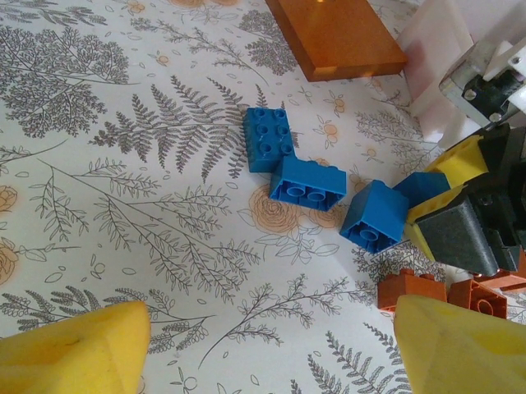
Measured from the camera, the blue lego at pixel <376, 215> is 8.8 in away.
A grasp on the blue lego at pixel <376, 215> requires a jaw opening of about 1.7 in.
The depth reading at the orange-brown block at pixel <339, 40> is 12.6 in.
